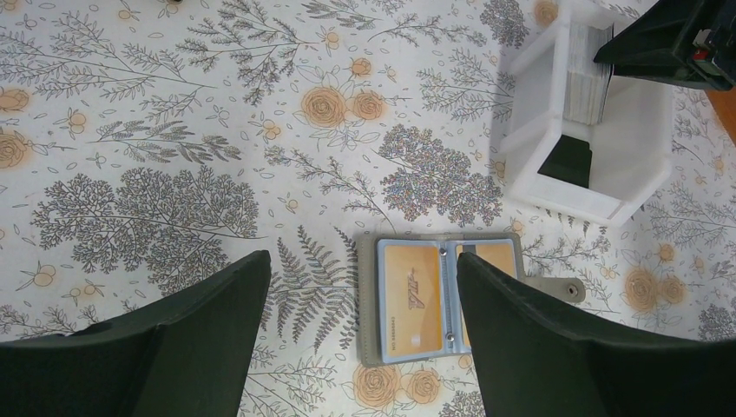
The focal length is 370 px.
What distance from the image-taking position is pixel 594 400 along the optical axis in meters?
0.06

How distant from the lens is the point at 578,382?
66 mm

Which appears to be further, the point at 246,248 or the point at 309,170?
the point at 309,170

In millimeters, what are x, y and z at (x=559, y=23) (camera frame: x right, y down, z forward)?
(164, -163, 319)

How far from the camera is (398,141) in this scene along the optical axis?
34.4 cm

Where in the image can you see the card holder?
[451, 300]

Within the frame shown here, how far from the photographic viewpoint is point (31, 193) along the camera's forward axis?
0.877 ft

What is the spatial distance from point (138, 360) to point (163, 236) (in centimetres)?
24.7

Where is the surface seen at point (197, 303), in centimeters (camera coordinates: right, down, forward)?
(-4.3, 2.2, 9.2)

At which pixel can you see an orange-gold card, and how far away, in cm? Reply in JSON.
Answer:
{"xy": [412, 300], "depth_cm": 30.2}

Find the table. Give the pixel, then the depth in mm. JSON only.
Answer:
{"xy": [174, 130], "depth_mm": 299}

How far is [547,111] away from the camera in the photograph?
11.84 inches

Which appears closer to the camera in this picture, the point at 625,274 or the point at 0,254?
the point at 0,254

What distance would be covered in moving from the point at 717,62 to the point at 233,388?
1.129ft

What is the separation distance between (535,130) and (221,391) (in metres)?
0.30

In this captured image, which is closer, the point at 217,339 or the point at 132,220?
the point at 217,339

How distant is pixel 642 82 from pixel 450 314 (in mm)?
284

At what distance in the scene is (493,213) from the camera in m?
0.35

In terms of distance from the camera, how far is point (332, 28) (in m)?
0.35

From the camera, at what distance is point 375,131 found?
34.1cm
